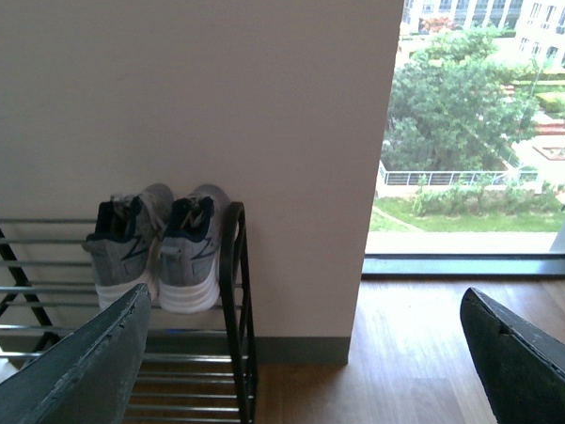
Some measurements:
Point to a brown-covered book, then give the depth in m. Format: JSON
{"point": null, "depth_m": null}
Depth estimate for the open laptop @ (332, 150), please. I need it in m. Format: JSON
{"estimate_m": null}
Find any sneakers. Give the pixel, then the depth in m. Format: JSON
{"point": [189, 261], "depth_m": 0.456}
